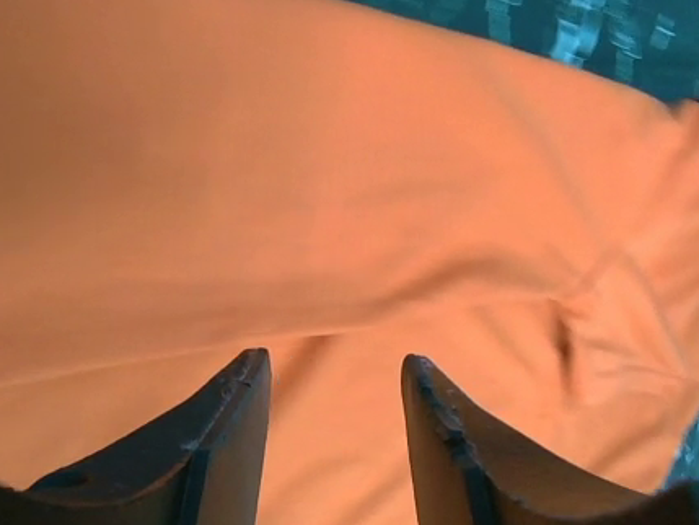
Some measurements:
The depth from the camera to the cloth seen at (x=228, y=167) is 20 cm.
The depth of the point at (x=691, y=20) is 35 cm.
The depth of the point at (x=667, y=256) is 38 cm.
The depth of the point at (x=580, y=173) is 32 cm.
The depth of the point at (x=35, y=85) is 16 cm.
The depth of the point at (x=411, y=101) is 24 cm.
